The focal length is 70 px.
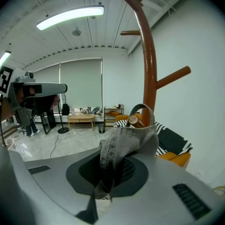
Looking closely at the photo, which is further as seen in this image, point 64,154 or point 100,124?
point 100,124

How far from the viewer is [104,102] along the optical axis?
8.136 feet

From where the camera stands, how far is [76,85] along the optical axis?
7.419 ft

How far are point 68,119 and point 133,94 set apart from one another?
2245mm

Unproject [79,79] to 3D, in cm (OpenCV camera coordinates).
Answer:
(-122.9, -124.1, 221.9)

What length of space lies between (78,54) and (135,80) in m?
2.186

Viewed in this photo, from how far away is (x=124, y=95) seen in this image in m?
2.472

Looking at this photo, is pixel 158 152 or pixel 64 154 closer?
pixel 158 152

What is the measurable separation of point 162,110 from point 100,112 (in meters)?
1.916

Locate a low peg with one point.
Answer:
[133,118]

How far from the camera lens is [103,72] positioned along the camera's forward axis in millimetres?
2192

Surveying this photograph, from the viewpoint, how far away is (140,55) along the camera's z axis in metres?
1.476

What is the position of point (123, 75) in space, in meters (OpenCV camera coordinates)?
(0.403, -1.381, 2.281)

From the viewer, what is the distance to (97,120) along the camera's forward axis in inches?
99.63

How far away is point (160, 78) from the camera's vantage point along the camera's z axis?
1014 millimetres

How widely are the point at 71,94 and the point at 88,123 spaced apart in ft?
4.349

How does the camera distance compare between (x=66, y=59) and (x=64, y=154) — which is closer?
(x=64, y=154)

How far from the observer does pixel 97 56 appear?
2.000m
